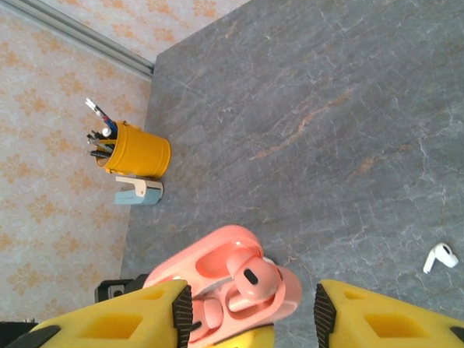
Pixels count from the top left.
On the image's horizontal axis, does the white earbud at [441, 251] fall left or right of the coral earbud at [257, 278]?
=> right
From the camera's point of view, does the coral earbud at [257, 278] need to move closer or farther to get to the white earbud at [441, 251]?
=> farther
